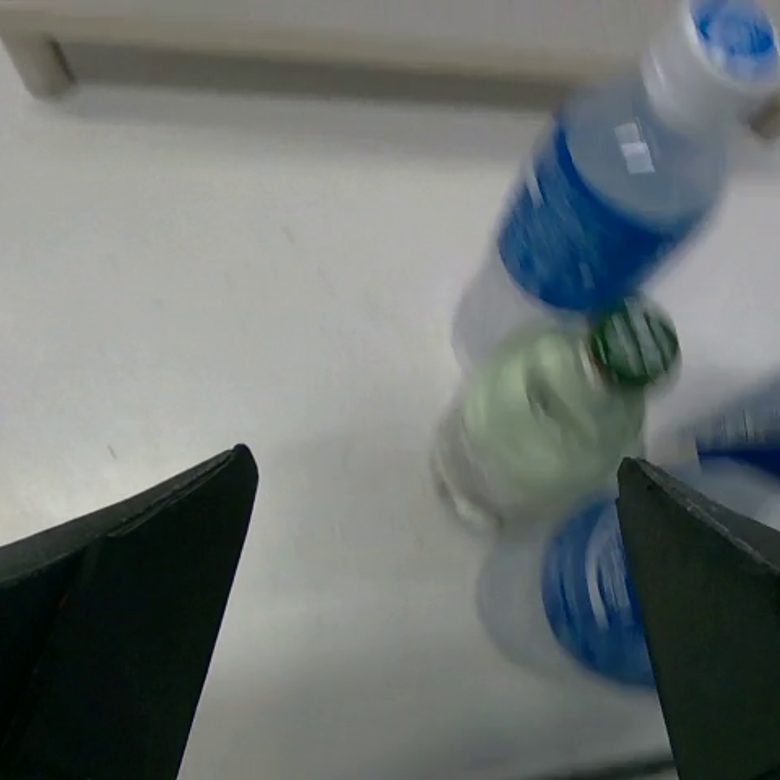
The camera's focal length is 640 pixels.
Q: Work out how far the gripper fingertips are from the metal leg at column 36, row 57.
1) 16.0 cm
2) 32.5 cm
A: 2) 32.5 cm
Q: Work out how far the gripper fingertips are from the green cap at column 632, row 345.
1) 4.2 cm
2) 6.5 cm
A: 2) 6.5 cm
